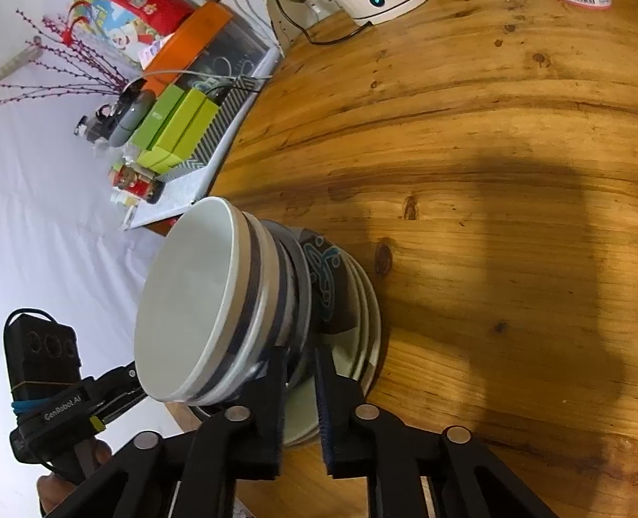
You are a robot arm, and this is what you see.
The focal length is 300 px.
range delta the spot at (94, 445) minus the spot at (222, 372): 1.4 in.
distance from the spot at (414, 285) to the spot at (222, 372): 4.6 in.
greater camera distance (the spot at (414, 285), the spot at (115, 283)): The spot at (115, 283).
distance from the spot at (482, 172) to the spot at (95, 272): 48.3 in.
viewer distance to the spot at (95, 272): 36.0 in.
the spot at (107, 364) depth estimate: 37.7 in.
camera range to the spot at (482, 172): 6.5 in.
